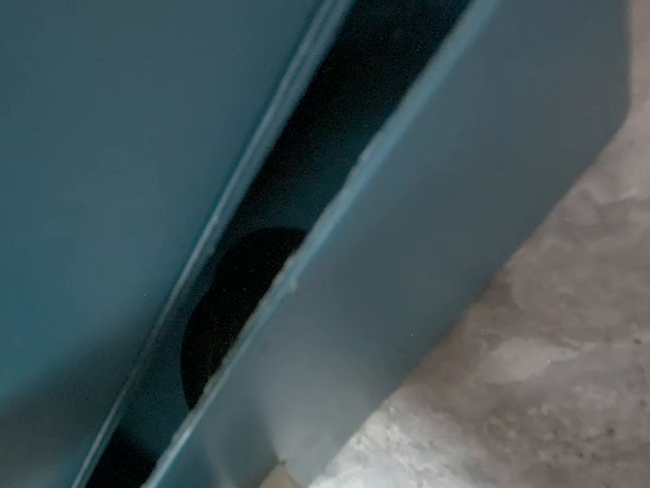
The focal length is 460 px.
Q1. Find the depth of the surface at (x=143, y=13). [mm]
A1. 35 mm

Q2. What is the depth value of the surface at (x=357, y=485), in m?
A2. 0.127 m

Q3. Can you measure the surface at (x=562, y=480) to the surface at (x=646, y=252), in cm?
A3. 4.6 cm

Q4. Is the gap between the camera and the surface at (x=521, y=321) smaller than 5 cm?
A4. No

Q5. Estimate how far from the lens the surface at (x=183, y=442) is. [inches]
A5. 2.5 in

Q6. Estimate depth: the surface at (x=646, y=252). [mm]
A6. 103 mm

